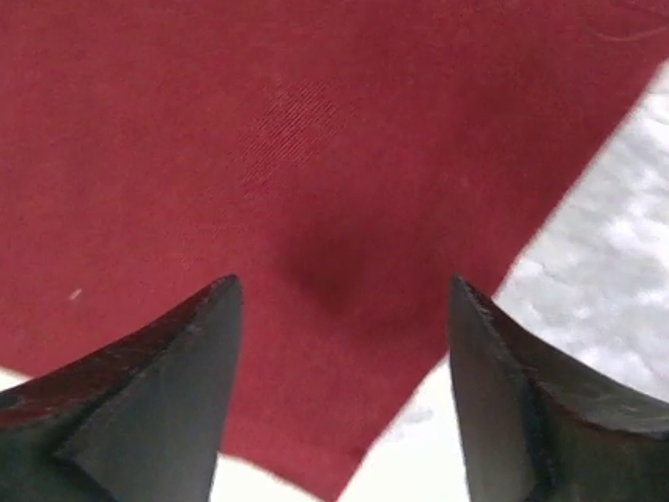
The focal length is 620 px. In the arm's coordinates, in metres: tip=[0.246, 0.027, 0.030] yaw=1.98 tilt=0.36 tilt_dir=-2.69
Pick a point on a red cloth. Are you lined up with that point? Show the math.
Red cloth: pixel (321, 71)
Spot straight below the gripper: (345, 241)
Offset right in the image ~ -0.004 m
Offset up in the image ~ 0.048 m
Image right, in the arm's axes = (cos(yaw), sin(yaw)) = (cos(1.98), sin(1.98)) = (-0.398, 0.917)
Image up, in the arm's axes = (-sin(yaw), cos(yaw)) = (-0.917, -0.398)
Move = offset right * image right + offset up * image up = -0.004 * (-0.398, 0.917) + 0.048 * (-0.917, -0.398) = (-0.042, -0.023) m
Goal = tip + move = (0.246, 0.027) + (-0.042, -0.023) = (0.204, 0.004) m
Distance to move = sqrt((-0.042)**2 + (-0.023)**2) = 0.048 m
Lined up (within 0.02 m)? 0.048 >= 0.02, so no
